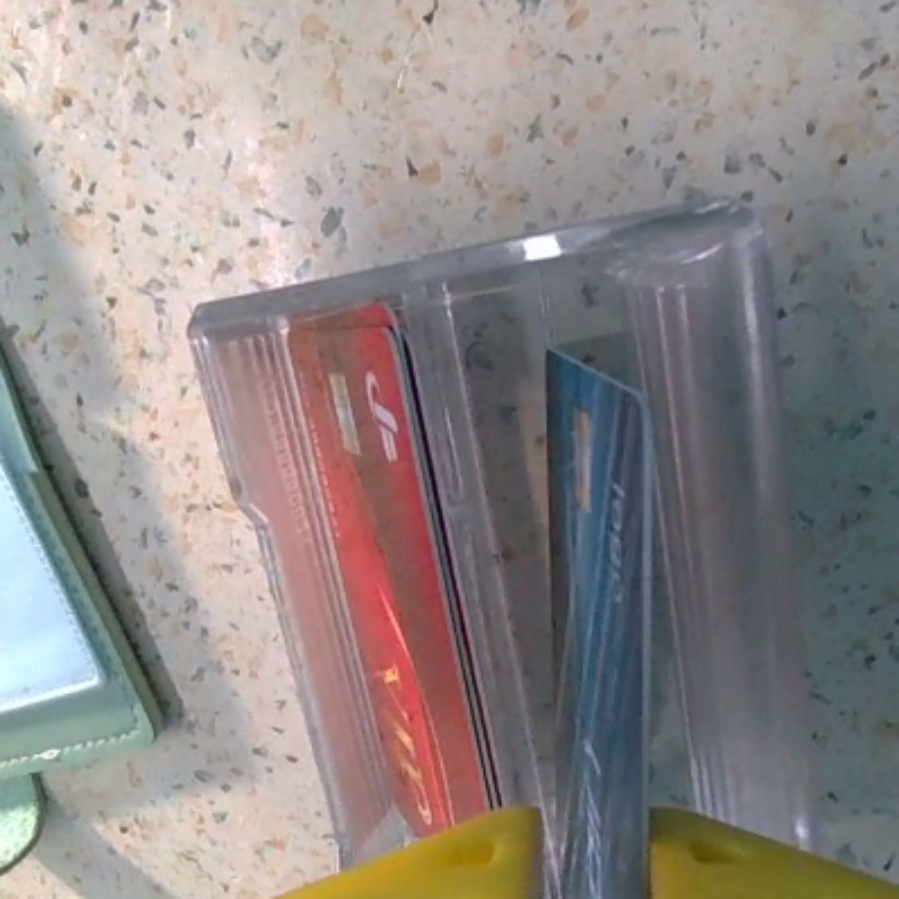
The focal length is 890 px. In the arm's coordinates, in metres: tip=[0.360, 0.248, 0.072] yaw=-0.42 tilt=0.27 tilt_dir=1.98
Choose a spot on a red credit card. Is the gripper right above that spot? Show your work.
Red credit card: pixel (382, 581)
Going straight down, the gripper lands at: (590, 850)
Error right in the picture ~ -0.034 m
Error up in the picture ~ 0.018 m
Picture right, in the arm's axes = (cos(yaw), sin(yaw)) = (cos(-0.42), sin(-0.42)) = (0.913, -0.408)
Picture up, in the arm's axes = (-sin(yaw), cos(yaw)) = (0.408, 0.913)
Move = error right * picture right + error up * picture up = -0.034 * (0.913, -0.408) + 0.018 * (0.408, 0.913) = (-0.024, 0.030) m
New position = tip + move = (0.360, 0.248) + (-0.024, 0.030) = (0.336, 0.278) m
Length of the move = sqrt((-0.024)**2 + 0.030**2) = 0.038 m
Lined up (within 0.02 m)? 0.038 >= 0.02, so no
